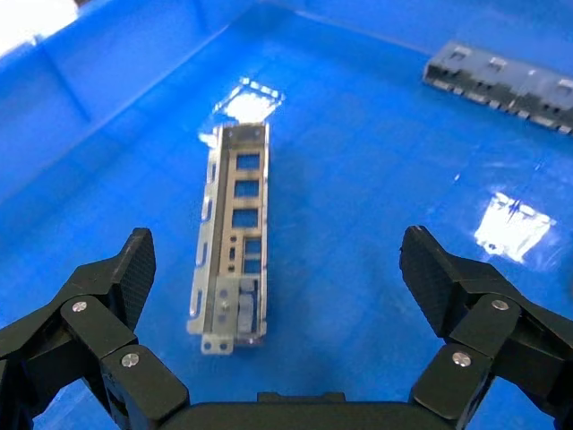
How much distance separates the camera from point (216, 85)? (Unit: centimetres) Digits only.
28.5

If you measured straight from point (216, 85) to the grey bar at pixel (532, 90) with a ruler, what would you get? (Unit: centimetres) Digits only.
20.4

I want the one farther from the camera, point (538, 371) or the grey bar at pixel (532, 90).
grey bar at pixel (532, 90)

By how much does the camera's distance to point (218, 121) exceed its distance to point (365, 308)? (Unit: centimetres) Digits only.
7.1

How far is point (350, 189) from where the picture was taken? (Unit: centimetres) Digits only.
23.2

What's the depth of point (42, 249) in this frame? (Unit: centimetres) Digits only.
21.9

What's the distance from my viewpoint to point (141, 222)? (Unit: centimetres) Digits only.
22.6

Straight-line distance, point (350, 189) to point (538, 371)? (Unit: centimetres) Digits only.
14.2

